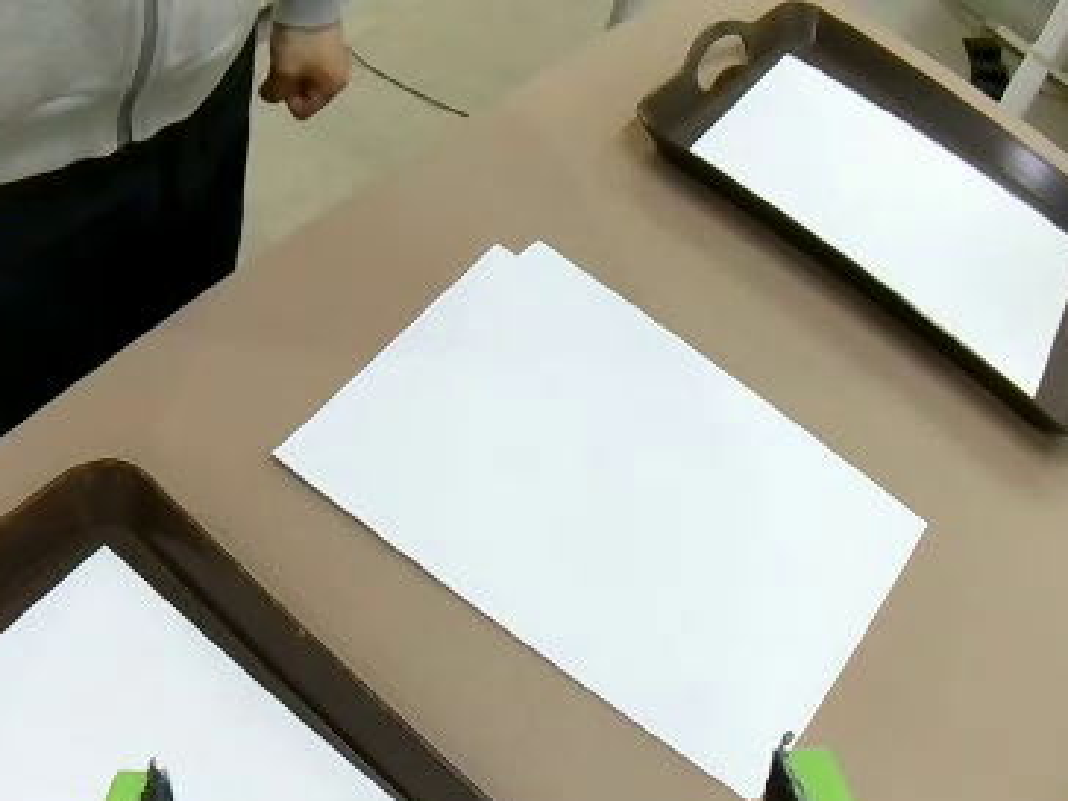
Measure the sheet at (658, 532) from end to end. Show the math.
Real size ≈ 30.4 cm
Edge pixels: (395, 340), (843, 667)
Size in the image = sqrt((843 - 395)^2 + (667 - 340)^2) = 555 px
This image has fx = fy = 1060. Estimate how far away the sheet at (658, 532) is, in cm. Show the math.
Distance from the camera = focal length * real size / size in the image = 1060 * 30.4 / 555 = 58.1 cm
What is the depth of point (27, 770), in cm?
43.1
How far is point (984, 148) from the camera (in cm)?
78.2
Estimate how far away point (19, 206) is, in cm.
62.0
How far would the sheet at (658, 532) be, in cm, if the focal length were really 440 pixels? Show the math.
Distance from the camera = focal length * real size / size in the image = 440 * 30.4 / 555 = 24.1 cm
